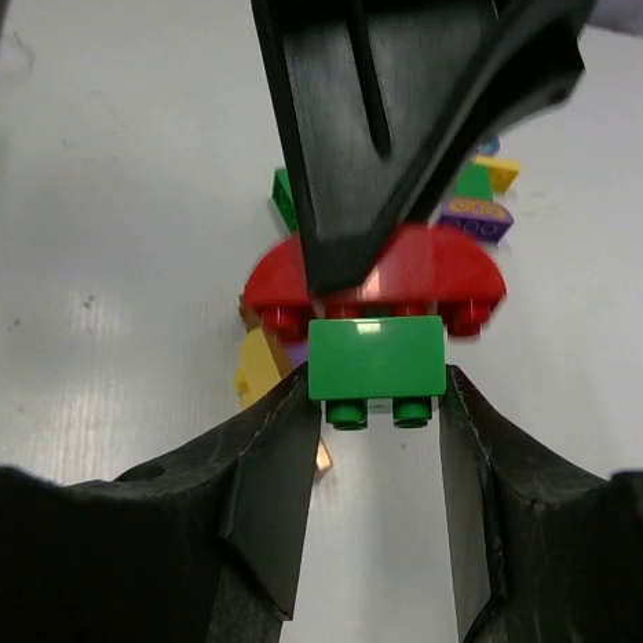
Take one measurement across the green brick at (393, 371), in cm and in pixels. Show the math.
Physical size: about 3.1 cm
Edges: (308, 373), (444, 370)
Apparent size = sqrt((444 - 308)^2 + (373 - 370)^2) = 136 px
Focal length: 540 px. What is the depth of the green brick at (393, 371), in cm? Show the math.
Depth = focal length * physical size / apparent size = 540 * 3.1 / 136 = 12.3 cm
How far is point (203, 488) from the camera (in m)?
0.065
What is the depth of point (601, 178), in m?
0.541
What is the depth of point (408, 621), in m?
0.312
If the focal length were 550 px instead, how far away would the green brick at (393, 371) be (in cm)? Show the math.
Depth = focal length * physical size / apparent size = 550 * 3.1 / 136 = 12.5 cm
